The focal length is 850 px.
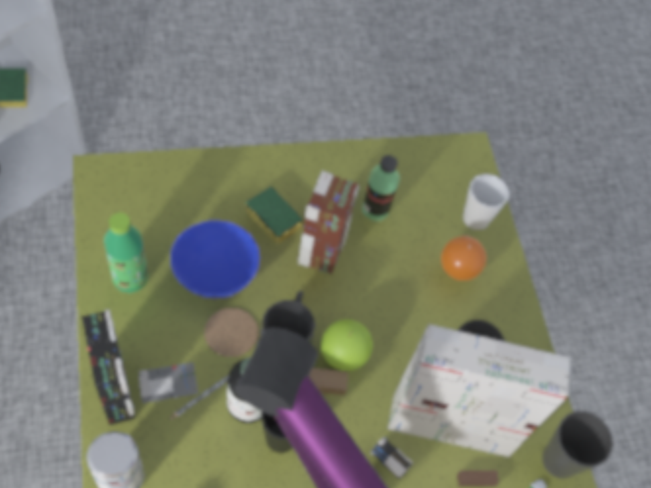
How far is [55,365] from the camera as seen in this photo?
7.566 feet

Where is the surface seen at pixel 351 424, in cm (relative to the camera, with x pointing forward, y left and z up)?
(136.3, -4.3, -29.2)

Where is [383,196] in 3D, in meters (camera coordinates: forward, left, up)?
(1.502, -0.103, 0.084)

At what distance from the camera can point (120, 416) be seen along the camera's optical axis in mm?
1306

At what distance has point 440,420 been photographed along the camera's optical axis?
128.8 centimetres

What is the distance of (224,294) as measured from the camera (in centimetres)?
140.0

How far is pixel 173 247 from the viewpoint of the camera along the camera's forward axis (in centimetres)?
143.5

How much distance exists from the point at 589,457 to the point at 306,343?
69.5cm

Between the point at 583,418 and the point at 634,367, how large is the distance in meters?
1.286

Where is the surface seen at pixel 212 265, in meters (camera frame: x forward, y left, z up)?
(1.482, 0.194, -0.038)

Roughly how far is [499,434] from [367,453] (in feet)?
0.696

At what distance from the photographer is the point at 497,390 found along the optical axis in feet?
3.789

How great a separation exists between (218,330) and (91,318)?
0.825ft

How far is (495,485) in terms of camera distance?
4.338 feet

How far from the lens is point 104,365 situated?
119.1 centimetres

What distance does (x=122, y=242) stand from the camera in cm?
132.3

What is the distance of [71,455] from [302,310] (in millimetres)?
1096
